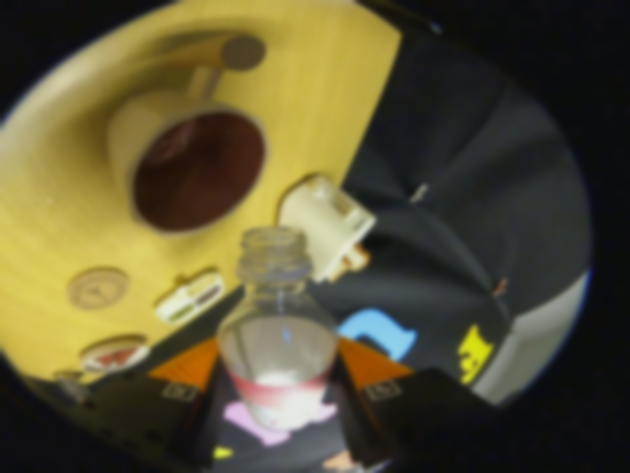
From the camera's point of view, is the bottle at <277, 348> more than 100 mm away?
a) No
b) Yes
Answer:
a) No
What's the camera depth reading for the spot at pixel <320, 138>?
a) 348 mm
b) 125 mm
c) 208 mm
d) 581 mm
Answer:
a) 348 mm
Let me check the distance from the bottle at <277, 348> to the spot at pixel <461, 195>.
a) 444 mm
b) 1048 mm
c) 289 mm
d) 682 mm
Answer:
b) 1048 mm
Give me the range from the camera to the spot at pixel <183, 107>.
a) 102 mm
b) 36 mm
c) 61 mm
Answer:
c) 61 mm
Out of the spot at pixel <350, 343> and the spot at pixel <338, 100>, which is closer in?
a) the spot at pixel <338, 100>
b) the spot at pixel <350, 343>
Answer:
b) the spot at pixel <350, 343>
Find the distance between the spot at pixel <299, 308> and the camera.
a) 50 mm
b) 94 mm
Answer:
b) 94 mm
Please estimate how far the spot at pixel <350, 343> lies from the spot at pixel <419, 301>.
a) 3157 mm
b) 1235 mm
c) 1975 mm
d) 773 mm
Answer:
d) 773 mm
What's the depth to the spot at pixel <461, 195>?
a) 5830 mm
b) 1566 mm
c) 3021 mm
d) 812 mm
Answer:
d) 812 mm
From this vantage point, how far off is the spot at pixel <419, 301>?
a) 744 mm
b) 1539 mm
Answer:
a) 744 mm
